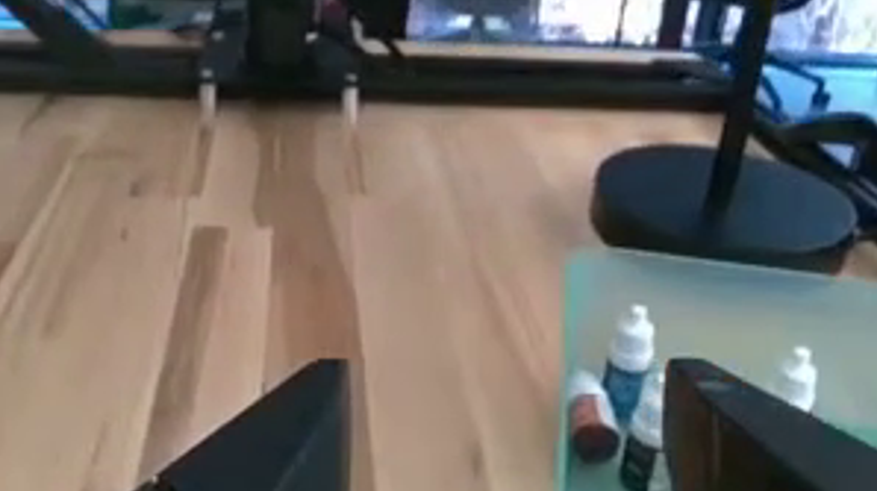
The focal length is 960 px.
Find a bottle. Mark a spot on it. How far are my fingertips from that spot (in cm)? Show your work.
Where the fingertips would meet: pixel (521, 395), depth ≈ 10.9 cm
Bottle: pixel (631, 351), depth ≈ 38.8 cm
Forward = object depth - fingertip depth = 38.8 - 10.9 = 27.9 cm
Right of the fingertips ≈ 7.1 cm
Down from the fingertips ≈ 2.9 cm
Straight-line distance = sqrt(forward^2 + right^2 + down^2) = sqrt(27.9^2 + 7.1^2 + 2.9^2) = 28.9 cm
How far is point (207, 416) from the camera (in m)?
0.388
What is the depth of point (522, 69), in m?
0.801
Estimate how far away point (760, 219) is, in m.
0.539
